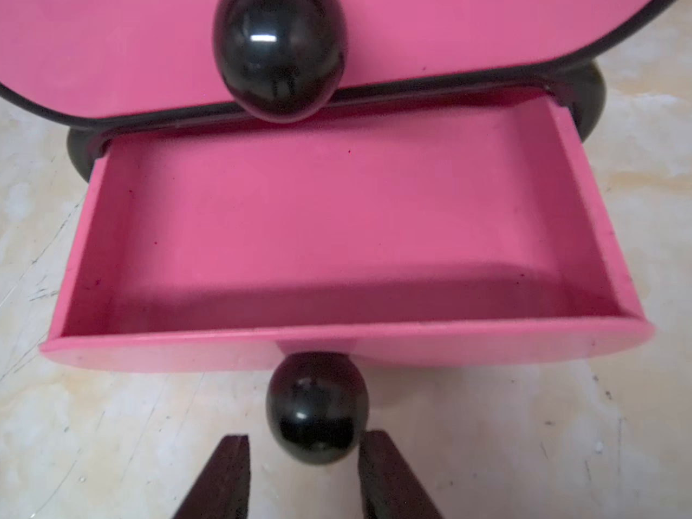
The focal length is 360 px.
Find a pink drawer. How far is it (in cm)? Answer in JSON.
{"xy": [406, 236], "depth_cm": 14.6}
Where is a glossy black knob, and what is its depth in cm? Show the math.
Location: (280, 26)
Opposite edges: (213, 40), (346, 40)
Apparent size = 346 − 213 = 133 px
Real size ≈ 3.1 cm
Distance = focal length × real size ÷ apparent size = 360 × 3.1 ÷ 133 = 8.4 cm
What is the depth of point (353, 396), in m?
0.107
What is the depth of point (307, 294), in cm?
14.5
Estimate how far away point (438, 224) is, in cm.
14.5
